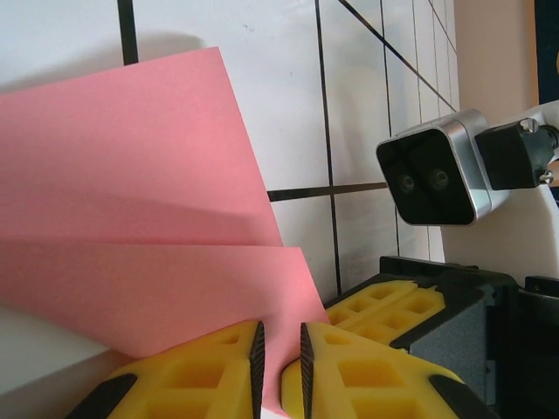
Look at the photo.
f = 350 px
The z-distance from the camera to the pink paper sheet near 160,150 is 0.081 metres.
